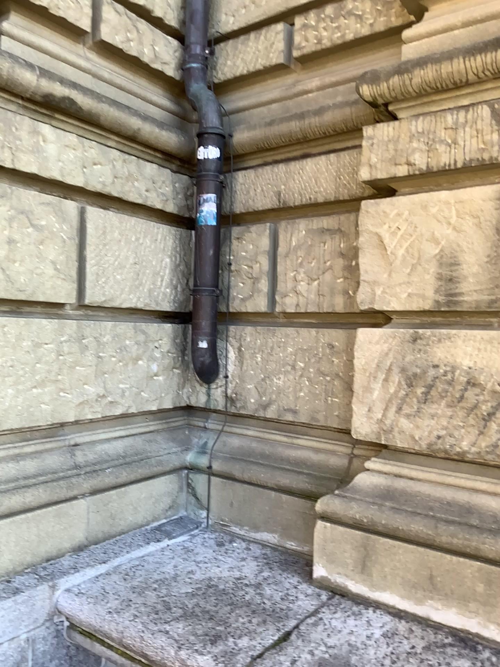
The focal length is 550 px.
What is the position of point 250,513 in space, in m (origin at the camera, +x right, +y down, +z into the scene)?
(0.00, 0.88, 2.60)

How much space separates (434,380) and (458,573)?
25.4 inches

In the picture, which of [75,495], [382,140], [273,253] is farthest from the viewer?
[273,253]

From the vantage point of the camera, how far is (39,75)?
2.27 meters

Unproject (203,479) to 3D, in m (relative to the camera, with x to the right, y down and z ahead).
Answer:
(-0.23, 0.78, 2.80)

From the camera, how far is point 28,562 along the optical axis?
2121mm

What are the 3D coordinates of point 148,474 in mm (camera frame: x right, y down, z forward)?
(-475, 699, 2604)

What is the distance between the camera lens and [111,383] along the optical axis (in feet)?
8.34

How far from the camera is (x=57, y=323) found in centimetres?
229

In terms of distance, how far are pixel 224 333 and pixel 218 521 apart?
0.93 metres

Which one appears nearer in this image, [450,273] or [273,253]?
[450,273]

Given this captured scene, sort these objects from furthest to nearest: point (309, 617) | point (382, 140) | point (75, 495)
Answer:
point (75, 495) → point (382, 140) → point (309, 617)

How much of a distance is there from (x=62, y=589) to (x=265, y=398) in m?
1.18

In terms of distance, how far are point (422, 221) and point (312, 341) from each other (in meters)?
0.75

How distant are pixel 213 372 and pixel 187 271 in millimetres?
565

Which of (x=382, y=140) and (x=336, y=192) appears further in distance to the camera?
(x=336, y=192)

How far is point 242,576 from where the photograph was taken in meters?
2.18

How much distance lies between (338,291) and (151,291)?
3.07 feet

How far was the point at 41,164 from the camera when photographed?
2.21m

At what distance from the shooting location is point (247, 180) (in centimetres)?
278

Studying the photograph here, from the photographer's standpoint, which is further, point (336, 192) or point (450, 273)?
point (336, 192)

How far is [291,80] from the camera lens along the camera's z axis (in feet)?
9.16

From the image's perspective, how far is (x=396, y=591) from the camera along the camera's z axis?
6.42 feet
